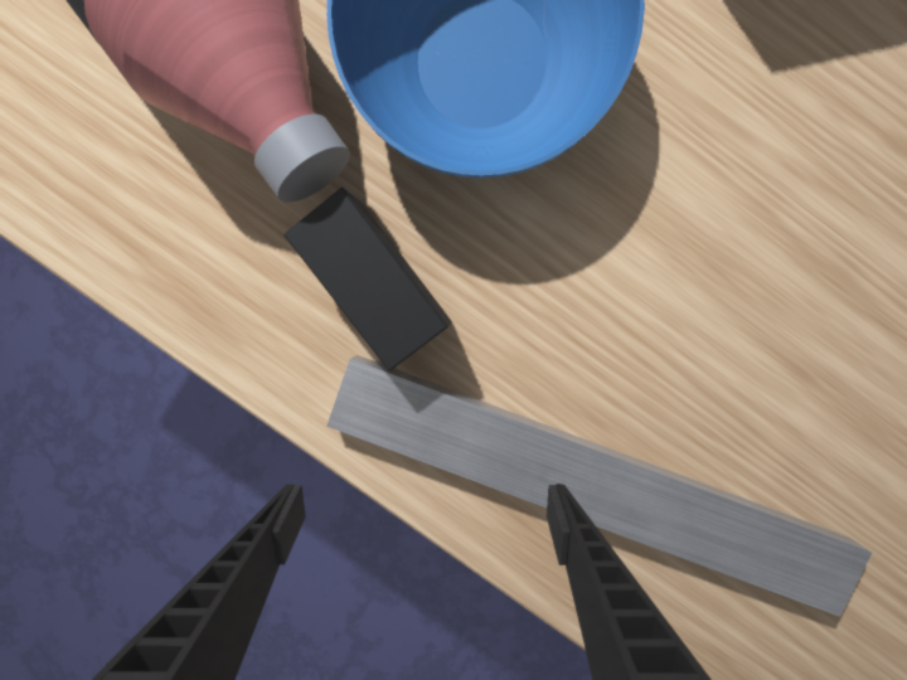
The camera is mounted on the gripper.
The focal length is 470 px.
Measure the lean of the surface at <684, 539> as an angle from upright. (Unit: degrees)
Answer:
90 deg
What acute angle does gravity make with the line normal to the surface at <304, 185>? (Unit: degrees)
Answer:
90 deg
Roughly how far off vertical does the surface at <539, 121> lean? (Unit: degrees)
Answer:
54 deg
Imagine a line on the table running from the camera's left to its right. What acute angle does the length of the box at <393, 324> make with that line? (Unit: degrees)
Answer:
53 deg
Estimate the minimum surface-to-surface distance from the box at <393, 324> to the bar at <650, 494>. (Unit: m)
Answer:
0.005 metres
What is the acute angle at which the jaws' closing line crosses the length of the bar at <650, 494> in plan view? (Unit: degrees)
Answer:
20 deg
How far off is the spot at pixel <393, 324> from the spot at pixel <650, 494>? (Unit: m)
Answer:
0.126 metres
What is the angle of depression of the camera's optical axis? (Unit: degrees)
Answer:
84 deg
